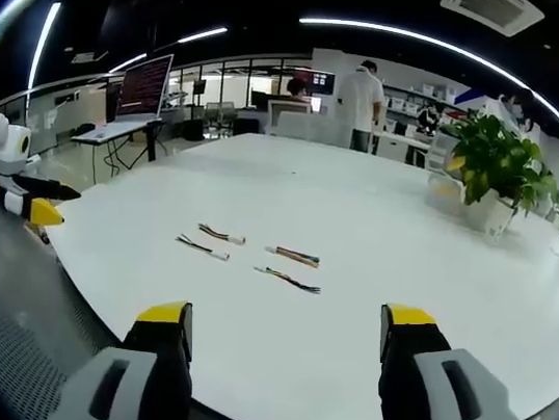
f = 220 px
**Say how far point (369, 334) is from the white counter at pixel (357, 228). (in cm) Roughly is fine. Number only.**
23

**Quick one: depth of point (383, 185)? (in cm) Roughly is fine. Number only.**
65

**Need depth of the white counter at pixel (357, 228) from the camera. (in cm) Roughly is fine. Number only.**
40

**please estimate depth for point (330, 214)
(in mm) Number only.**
443

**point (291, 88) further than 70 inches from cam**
yes

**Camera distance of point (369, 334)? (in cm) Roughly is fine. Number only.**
20

